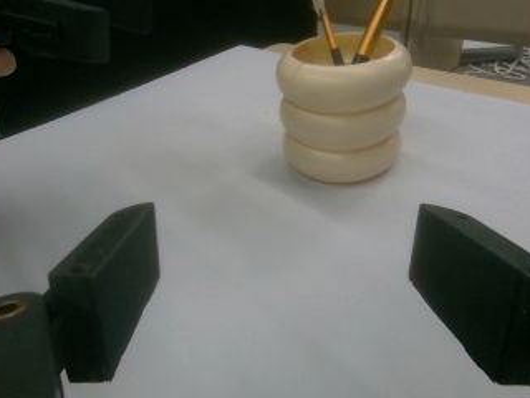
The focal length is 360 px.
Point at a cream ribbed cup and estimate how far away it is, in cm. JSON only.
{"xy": [343, 103], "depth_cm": 25.3}
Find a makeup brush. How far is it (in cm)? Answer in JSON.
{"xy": [371, 33], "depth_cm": 28.1}
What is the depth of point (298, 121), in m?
0.283
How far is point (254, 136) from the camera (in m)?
0.388
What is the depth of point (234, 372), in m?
0.192
